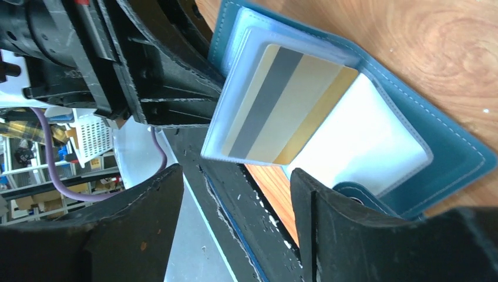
From the camera's view, to reach the gold credit card located at (299, 83), which way must the card holder located at (464, 161) travel horizontally? Answer in JSON.
Answer:
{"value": "left"}
For moving the card holder located at (464, 161) to the gold credit card located at (299, 83), state the direction in the image: up or down. Answer in JSON.
Answer:
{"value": "up"}
